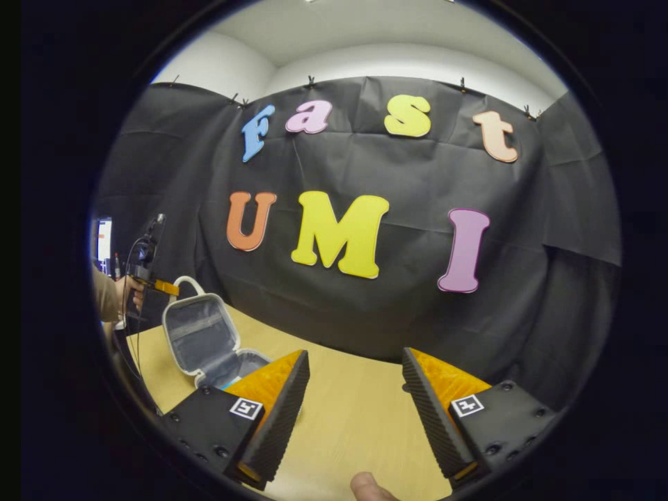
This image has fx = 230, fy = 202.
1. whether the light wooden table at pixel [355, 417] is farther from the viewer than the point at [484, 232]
no
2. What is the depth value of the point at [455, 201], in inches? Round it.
25 in
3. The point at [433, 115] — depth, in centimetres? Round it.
67 cm
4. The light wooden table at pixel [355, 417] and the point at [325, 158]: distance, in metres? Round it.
0.98 m
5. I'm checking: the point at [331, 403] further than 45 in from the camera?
no
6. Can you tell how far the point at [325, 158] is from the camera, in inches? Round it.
32 in
